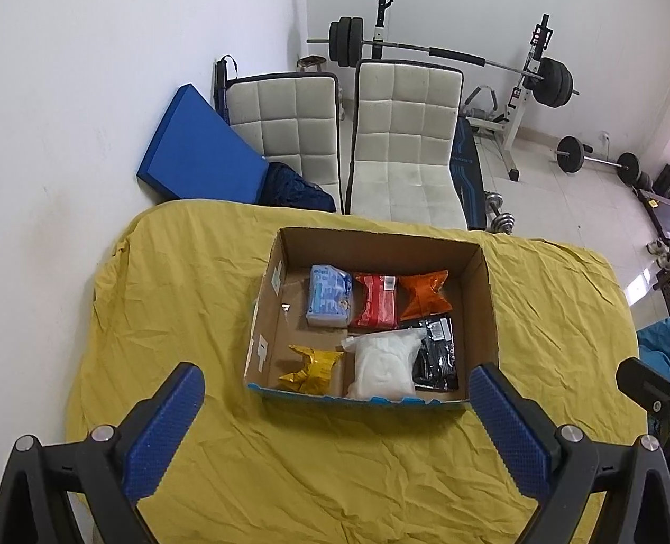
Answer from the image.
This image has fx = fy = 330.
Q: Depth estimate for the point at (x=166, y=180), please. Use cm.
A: Depth: 66.0 cm.
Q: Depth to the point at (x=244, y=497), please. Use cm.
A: Maybe 37.4 cm.
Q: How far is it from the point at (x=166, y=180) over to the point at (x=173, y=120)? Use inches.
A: approx 6.0 in
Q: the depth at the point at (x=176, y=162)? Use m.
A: The point at (x=176, y=162) sits about 0.684 m away.
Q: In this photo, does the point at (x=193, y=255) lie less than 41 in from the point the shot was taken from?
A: Yes.
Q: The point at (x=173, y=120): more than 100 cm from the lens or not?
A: No.
